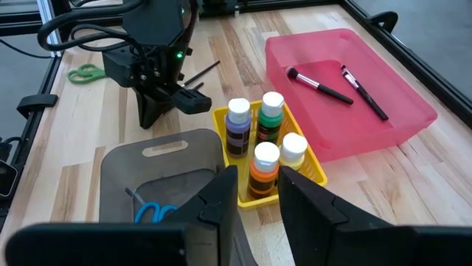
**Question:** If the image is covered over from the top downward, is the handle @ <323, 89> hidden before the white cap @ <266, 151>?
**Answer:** yes

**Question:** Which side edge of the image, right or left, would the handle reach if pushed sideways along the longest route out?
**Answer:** left

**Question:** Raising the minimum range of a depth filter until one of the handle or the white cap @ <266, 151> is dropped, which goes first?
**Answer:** the white cap

